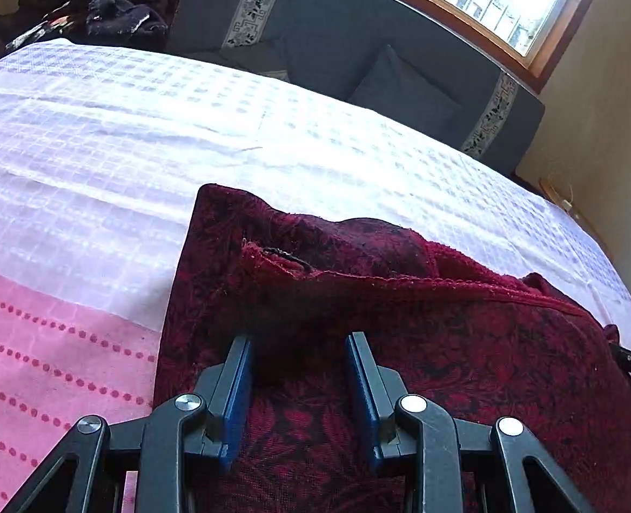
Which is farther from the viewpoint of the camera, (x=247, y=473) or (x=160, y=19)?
(x=160, y=19)

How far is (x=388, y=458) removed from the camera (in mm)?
67

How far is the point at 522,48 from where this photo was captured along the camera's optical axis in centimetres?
125.1

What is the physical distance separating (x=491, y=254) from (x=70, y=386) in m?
0.361

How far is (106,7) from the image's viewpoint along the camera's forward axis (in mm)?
511

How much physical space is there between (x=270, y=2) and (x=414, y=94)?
0.605m

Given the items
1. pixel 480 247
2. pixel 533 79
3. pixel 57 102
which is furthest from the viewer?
pixel 533 79

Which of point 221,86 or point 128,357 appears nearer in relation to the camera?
point 128,357

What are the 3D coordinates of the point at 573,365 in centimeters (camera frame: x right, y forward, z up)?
(15.1, 14.3, -6.3)

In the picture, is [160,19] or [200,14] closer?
[160,19]

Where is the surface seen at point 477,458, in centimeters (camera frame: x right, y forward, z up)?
(4.2, 6.6, -5.1)

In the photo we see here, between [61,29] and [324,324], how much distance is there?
0.897 m

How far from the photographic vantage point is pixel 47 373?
0.098 meters

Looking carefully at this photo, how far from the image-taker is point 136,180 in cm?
19.1

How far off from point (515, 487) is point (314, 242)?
0.392ft

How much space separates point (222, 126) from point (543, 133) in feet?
5.925

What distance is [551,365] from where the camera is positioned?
142 millimetres

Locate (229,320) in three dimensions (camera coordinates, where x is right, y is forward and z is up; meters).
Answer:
(-0.031, 0.116, -0.023)

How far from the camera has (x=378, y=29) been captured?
38.13 inches

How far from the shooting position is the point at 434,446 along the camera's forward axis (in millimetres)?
64

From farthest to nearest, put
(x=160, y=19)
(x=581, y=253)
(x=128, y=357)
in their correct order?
(x=160, y=19), (x=581, y=253), (x=128, y=357)

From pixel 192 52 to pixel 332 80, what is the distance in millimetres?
522

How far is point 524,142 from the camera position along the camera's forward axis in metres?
1.246
